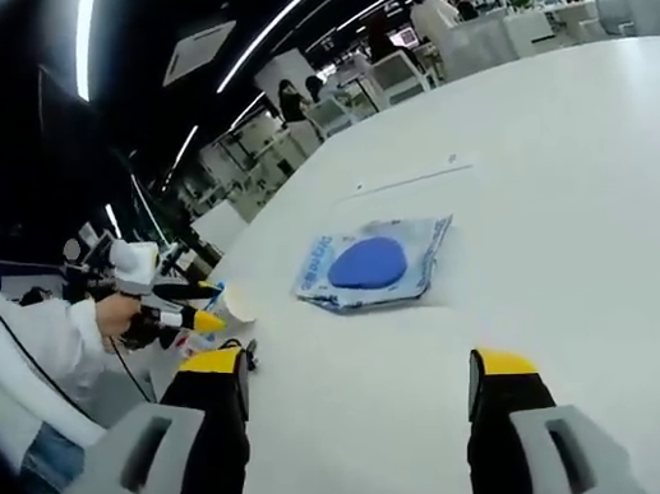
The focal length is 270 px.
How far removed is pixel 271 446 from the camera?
21.7cm

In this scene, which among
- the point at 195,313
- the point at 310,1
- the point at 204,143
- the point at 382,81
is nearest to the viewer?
the point at 195,313

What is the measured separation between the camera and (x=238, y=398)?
79mm

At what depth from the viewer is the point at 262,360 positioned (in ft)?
1.09

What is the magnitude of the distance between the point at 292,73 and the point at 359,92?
2.74m

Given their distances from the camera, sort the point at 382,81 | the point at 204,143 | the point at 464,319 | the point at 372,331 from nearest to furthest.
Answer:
the point at 464,319
the point at 372,331
the point at 382,81
the point at 204,143

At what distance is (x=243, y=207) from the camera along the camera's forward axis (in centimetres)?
476.9

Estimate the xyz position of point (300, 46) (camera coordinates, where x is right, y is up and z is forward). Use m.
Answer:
(-0.736, 4.313, 4.642)

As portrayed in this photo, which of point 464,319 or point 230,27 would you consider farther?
point 230,27

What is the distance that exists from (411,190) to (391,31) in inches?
128.63

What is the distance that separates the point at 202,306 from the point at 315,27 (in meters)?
6.00

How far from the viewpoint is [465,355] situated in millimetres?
176

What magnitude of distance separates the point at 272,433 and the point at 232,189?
5.13 m

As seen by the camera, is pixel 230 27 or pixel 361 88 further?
pixel 361 88

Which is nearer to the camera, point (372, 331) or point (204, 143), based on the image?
point (372, 331)

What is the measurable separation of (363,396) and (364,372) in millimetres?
25

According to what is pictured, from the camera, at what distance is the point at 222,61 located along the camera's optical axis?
3561 mm

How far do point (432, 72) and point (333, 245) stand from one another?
8.745 feet

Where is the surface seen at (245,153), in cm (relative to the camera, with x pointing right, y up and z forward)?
(-175.3, 187.9, 510.5)

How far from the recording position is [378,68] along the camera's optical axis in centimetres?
209.8

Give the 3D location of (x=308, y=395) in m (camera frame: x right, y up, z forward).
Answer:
(-0.025, -0.151, 0.245)

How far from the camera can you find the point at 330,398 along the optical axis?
226 mm

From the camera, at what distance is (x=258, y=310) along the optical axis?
43.6 cm
